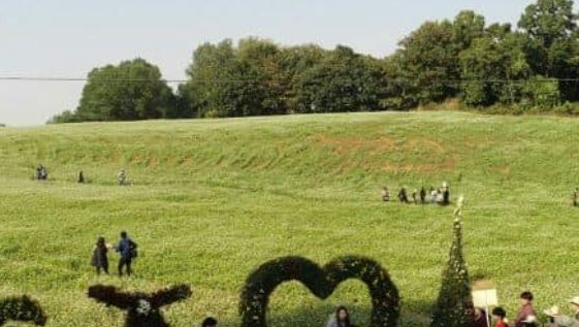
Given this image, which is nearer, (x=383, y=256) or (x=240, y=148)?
(x=383, y=256)

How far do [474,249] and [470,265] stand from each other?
145 inches

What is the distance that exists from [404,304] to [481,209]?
78.7 feet

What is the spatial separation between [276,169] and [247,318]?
159 ft

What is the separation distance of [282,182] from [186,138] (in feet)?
58.7

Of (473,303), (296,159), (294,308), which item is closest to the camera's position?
(473,303)

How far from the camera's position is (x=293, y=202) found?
54836 millimetres

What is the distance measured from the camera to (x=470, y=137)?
3123 inches

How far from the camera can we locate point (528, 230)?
4580 centimetres

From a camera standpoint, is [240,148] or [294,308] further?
[240,148]

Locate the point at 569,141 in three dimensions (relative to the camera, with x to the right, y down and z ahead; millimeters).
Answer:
(25617, -1991, 77382)

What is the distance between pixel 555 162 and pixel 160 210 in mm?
36011

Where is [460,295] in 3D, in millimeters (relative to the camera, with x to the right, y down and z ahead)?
(4584, 3529, 22466)

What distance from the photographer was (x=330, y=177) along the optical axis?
6746cm

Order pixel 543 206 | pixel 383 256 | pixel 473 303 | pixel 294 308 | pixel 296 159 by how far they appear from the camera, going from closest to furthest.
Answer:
pixel 473 303 < pixel 294 308 < pixel 383 256 < pixel 543 206 < pixel 296 159

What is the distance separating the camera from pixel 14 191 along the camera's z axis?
56.0 metres

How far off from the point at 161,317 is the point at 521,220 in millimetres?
32906

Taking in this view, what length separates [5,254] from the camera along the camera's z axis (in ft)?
130

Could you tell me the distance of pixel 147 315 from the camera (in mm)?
20351

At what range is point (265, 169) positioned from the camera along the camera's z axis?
70225 millimetres

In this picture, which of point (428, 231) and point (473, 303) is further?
point (428, 231)

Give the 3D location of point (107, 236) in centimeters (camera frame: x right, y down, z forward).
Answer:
(-915, 373, 4354)

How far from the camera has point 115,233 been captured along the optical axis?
4429cm
